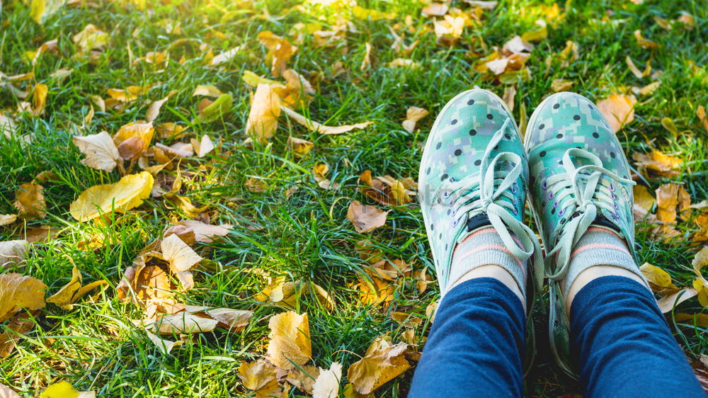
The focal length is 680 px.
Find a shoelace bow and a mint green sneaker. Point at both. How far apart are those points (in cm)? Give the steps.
Shoelace bow: at (493, 204), depth ≈ 56.8 cm
Mint green sneaker: at (575, 192), depth ≈ 58.3 cm
Difference across the image ≈ 7.4 cm
Depth difference = 58.3 − 56.8 = 1.5 cm
Straight-line distance = √(difference across the image² + depth difference²) = √(7.4² + 1.5²) = 7.6 cm
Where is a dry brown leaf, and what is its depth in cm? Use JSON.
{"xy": [320, 125], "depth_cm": 70.2}
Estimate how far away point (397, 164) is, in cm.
68.5
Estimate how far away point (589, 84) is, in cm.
75.0
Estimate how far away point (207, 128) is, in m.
0.714
